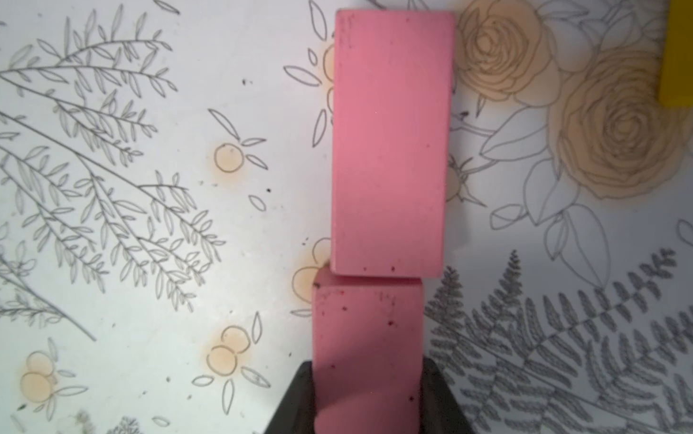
[INFO] real distance the surface at (226, 256) to the pink block at (368, 343) (inches): 1.9
[INFO] distance camera to the pink block at (368, 343) (inches): 3.3
[INFO] depth at the surface at (294, 0) (inches): 3.5
[INFO] depth at the surface at (234, 49) (inches): 3.6
[INFO] depth to the surface at (226, 256) (inches): 4.0
